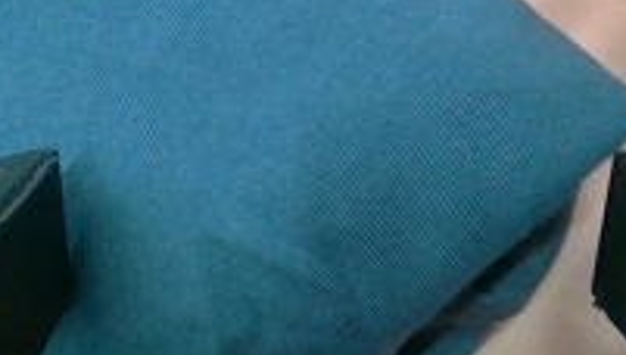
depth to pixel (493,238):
9.0 centimetres
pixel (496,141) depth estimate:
8.6 centimetres
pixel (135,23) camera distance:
9.3 centimetres
